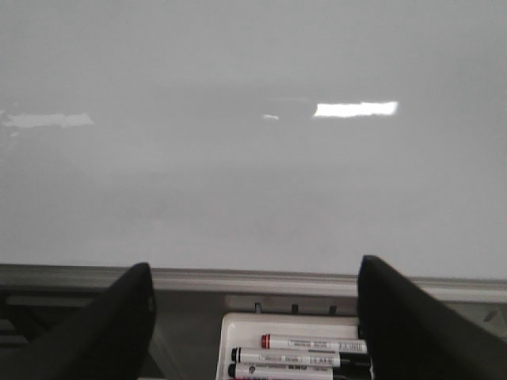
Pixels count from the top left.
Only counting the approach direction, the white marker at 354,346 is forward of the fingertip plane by 223 millimetres.
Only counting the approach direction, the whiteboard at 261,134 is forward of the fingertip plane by 176 millimetres.
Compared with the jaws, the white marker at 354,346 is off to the right.
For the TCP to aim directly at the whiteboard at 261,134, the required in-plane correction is 6 millimetres to the right and 4 millimetres up.
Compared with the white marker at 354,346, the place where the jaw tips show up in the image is higher.
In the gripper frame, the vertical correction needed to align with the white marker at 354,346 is 235 millimetres down.
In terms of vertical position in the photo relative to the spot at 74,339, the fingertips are further up.
